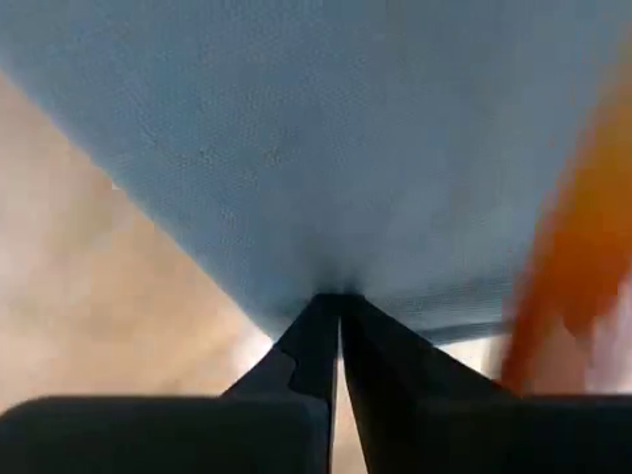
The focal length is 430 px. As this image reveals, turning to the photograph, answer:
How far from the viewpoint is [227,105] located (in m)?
0.084

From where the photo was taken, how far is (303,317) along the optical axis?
88mm

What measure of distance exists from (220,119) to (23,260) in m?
0.047

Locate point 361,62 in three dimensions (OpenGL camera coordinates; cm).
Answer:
(0.9, 3.4, -8.3)

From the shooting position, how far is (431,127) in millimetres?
97

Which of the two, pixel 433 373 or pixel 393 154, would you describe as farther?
pixel 393 154

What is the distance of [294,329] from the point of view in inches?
3.22

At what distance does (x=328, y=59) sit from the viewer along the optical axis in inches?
3.22

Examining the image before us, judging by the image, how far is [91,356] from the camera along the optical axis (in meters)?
0.110

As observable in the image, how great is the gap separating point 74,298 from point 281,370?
5.6cm

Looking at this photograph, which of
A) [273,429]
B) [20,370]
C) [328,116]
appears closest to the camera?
[273,429]

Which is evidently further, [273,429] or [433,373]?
[433,373]

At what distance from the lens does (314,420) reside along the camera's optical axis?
34 millimetres

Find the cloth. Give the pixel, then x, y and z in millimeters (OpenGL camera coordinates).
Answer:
(381,145), at (15, 21, -98)

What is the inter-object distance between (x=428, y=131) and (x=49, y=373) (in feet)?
0.387

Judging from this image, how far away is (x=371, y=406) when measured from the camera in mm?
78

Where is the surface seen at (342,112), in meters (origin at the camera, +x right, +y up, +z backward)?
(0.006, 0.026, -0.090)

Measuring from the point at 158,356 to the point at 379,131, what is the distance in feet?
0.270
